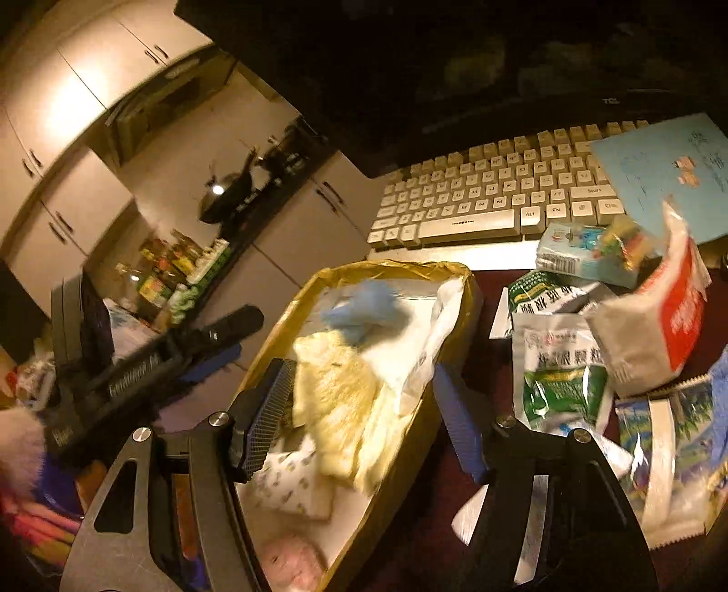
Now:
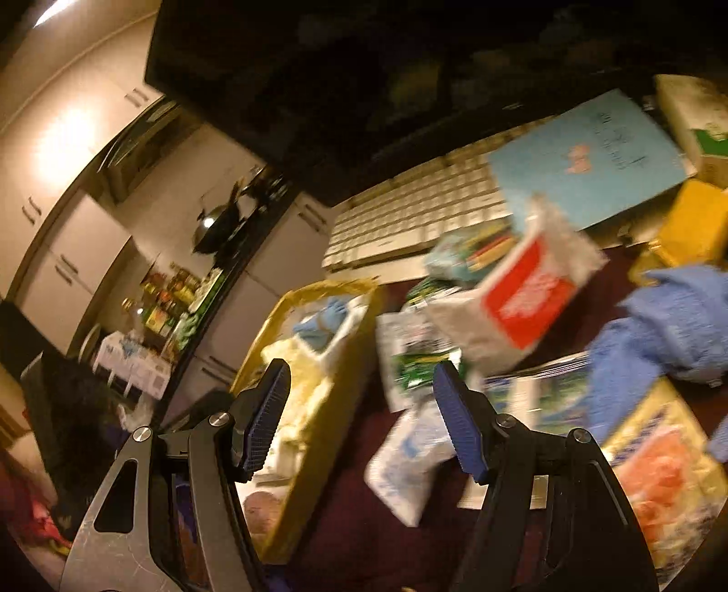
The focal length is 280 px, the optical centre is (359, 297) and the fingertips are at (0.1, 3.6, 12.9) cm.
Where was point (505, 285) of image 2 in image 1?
[674, 294]
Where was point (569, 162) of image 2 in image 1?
[680, 172]
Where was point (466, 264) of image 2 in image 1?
[607, 261]
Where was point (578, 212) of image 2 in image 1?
[698, 225]
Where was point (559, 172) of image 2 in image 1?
[673, 179]
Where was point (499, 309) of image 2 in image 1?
[669, 322]
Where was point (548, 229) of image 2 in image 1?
[689, 237]
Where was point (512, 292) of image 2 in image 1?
[679, 303]
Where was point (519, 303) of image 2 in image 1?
[682, 317]
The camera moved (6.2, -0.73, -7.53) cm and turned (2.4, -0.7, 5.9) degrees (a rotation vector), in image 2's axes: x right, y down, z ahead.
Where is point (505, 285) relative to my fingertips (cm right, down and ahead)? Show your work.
Same point in image 1: (674, 294)
Lens distortion: too large to triangulate
Estimated depth ≈ 13.8 cm
Right of the camera ≈ 7.9 cm
Down from the camera ≈ -0.7 cm
Offset = (right, down, depth) − fingertips = (7.9, -0.7, 13.8) − (0.1, 3.6, 12.9) = (7.8, -4.3, 0.9) cm
Is that point where the fingertips would close? no
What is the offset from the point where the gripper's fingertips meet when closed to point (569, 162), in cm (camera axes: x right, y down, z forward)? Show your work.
Same point in image 1: (680, 172)
Lens distortion: too large to triangulate
Estimated depth ≈ 15.6 cm
Right of the camera ≈ 16.8 cm
Down from the camera ≈ -10.7 cm
Offset = (right, down, depth) − fingertips = (16.8, -10.7, 15.6) − (0.1, 3.6, 12.9) = (16.7, -14.3, 2.7) cm
Is that point where the fingertips would close? no
